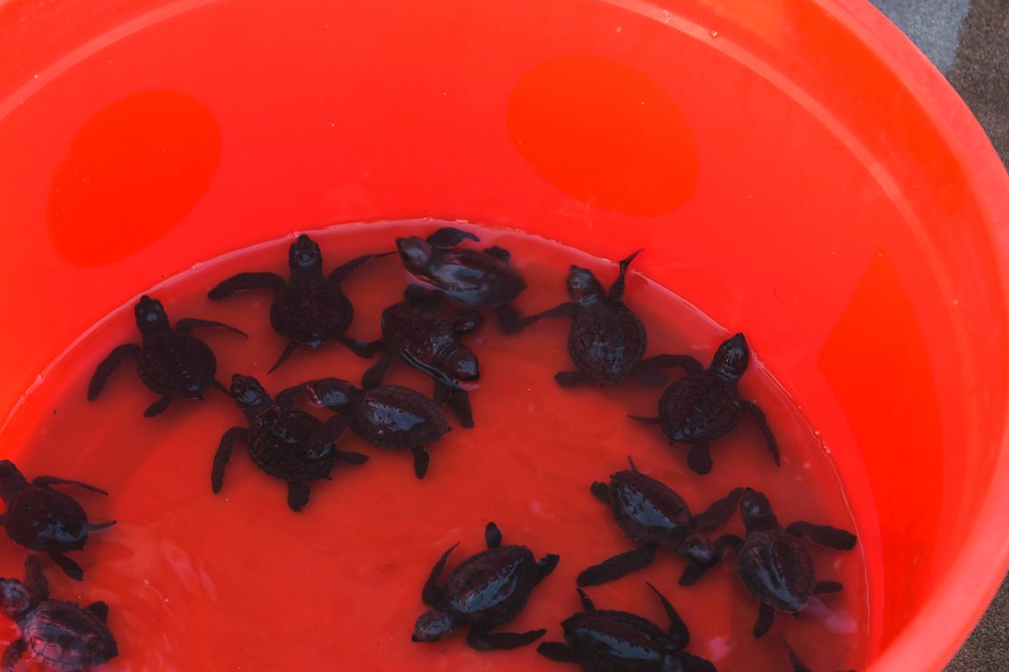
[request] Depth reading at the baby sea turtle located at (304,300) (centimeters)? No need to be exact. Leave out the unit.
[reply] 78
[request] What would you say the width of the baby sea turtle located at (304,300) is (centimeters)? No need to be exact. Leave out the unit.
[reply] 7
